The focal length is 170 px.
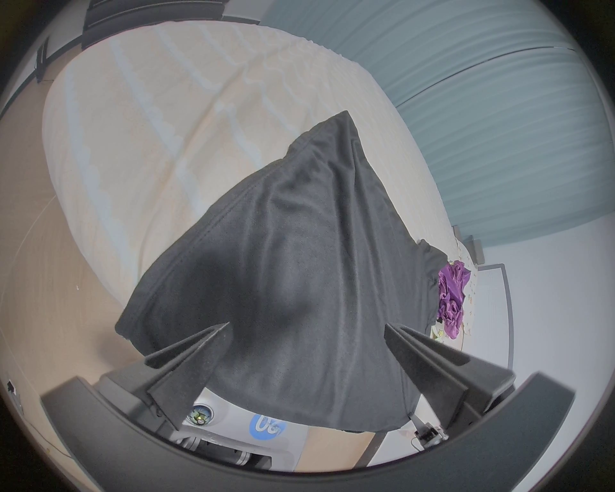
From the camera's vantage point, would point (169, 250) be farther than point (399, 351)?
Yes

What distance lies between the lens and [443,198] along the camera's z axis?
1.306 meters

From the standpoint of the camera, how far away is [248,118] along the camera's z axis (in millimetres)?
159

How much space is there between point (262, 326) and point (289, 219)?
104 millimetres

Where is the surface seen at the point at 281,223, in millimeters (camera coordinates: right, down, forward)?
(-25, -22, 160)

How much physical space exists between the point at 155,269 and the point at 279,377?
14.1 centimetres

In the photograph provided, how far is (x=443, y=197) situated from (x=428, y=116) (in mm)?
766

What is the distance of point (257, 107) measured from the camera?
0.169 metres

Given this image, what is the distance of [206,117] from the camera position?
0.128m

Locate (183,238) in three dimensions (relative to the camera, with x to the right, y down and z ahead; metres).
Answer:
(-0.091, -0.005, 0.107)

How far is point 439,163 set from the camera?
111.7cm

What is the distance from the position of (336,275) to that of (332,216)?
7.4cm

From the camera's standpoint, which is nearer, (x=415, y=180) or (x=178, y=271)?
(x=178, y=271)

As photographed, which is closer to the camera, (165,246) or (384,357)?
(165,246)

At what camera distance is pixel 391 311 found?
250mm

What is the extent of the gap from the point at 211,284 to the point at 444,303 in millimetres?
593

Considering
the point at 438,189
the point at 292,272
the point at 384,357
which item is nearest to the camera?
the point at 292,272

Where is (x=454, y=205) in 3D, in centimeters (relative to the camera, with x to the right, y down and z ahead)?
(146.6, -40.3, 128.0)

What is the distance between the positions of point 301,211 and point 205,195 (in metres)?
0.097

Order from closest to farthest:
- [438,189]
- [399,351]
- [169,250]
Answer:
[399,351], [169,250], [438,189]

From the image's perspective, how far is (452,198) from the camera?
1252 millimetres

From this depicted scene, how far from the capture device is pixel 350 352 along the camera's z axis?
0.602 feet

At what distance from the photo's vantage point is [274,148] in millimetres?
175
